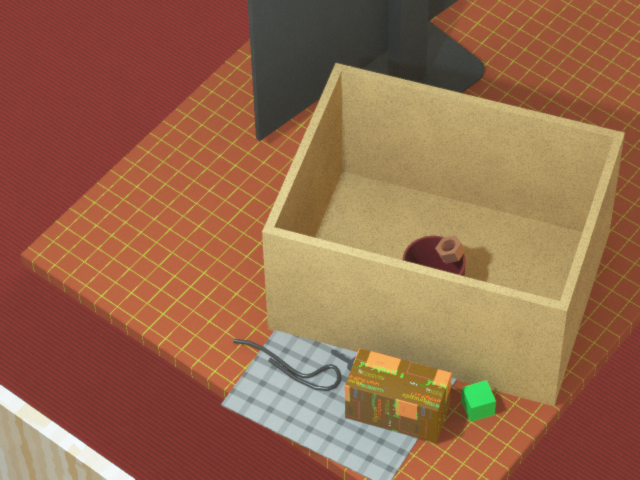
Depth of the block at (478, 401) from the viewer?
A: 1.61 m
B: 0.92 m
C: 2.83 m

C

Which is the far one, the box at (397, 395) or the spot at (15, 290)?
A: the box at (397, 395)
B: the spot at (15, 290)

B

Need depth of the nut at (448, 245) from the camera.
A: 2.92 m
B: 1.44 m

A

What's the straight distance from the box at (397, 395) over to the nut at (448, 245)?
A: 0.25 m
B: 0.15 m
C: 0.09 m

A

